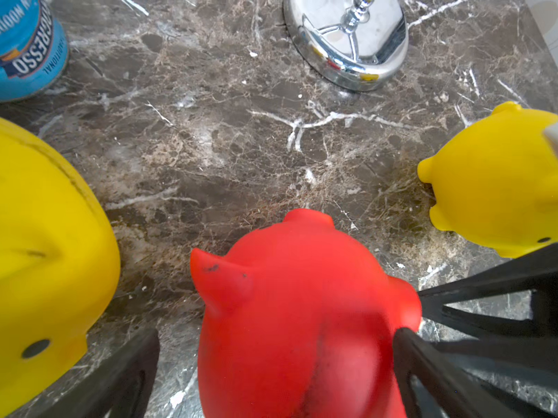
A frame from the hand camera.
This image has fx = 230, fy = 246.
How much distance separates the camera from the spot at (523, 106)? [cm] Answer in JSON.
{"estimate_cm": 35.2}
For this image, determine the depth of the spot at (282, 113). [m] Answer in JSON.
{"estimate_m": 0.219}
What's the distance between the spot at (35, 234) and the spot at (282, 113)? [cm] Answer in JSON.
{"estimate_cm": 19.0}
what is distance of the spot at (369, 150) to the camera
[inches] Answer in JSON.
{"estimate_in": 9.6}
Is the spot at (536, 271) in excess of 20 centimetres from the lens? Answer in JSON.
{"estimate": false}
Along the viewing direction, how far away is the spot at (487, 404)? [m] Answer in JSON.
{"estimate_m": 0.061}
